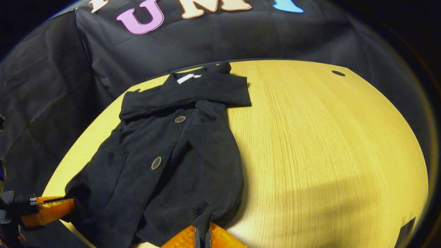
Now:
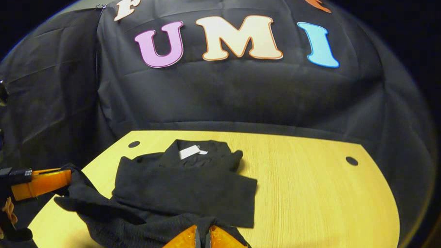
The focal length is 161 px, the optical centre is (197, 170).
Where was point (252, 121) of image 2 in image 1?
[241, 58]
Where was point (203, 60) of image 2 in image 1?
[183, 18]
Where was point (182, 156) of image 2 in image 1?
[179, 82]
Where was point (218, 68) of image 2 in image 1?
[198, 22]
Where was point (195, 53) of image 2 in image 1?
[174, 15]
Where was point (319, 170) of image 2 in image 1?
[304, 74]
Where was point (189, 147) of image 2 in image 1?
[184, 76]
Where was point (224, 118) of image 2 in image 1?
[214, 60]
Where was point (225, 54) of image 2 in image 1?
[200, 11]
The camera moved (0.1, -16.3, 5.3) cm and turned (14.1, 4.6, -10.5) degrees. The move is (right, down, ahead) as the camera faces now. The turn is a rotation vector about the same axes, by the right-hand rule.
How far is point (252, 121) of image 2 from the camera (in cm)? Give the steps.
Same point in image 1: (241, 58)
Lens distortion: too large to triangulate
Depth ≈ 72.2 cm
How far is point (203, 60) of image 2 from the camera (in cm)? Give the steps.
Same point in image 1: (183, 18)
Lens distortion: too large to triangulate
Depth ≈ 57.0 cm
